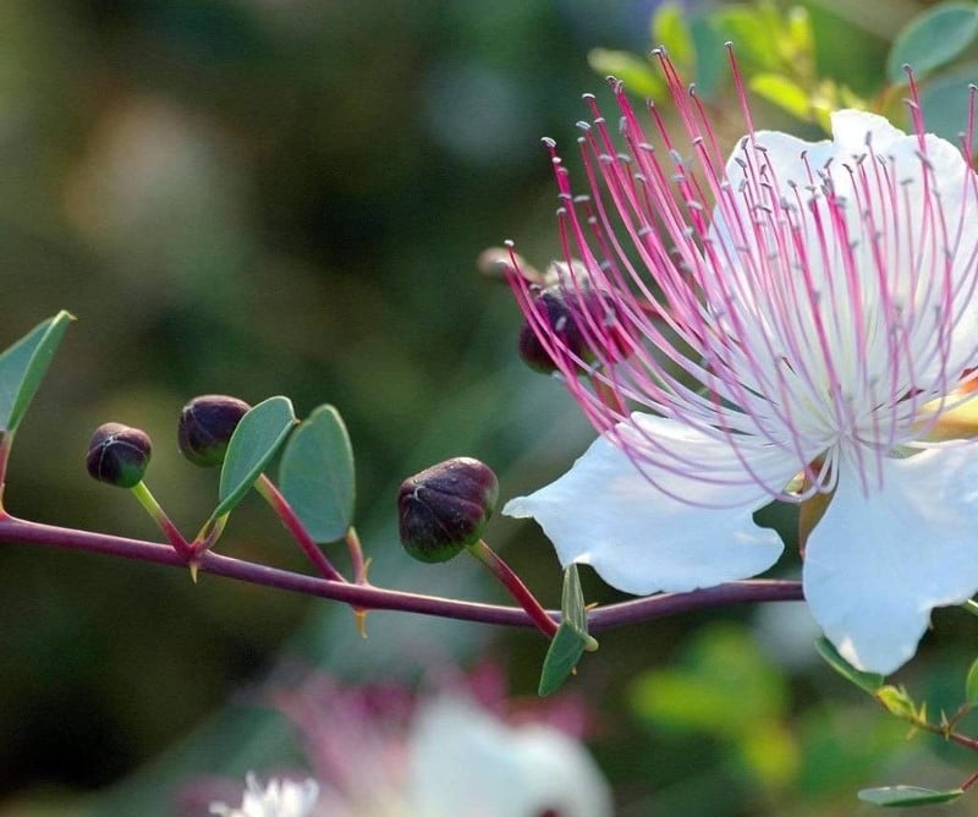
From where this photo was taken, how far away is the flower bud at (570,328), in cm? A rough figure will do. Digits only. 30
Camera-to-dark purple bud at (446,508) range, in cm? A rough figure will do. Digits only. 28
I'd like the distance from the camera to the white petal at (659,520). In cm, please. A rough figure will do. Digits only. 29
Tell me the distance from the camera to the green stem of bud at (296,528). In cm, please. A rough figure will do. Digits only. 29
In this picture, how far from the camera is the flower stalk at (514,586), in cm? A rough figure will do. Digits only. 28
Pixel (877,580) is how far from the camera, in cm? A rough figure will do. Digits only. 27
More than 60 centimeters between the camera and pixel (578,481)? no
